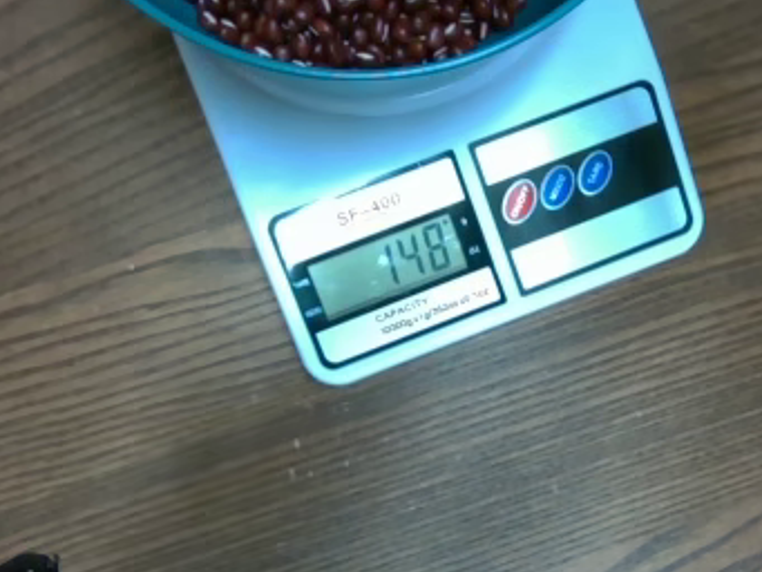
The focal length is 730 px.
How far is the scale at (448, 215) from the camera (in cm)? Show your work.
Actual size ~ 15.1 cm
Edge pixels: (246, 218), (655, 63)
Size in the image = sqrt((655 - 246)**2 + (218 - 63)**2) = 437 px
Depth = focal length * actual size / size in the image = 730 * 15.1 / 437 = 25.2 cm
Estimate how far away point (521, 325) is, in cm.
27.2
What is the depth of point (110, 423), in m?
0.264
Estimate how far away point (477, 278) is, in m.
0.254
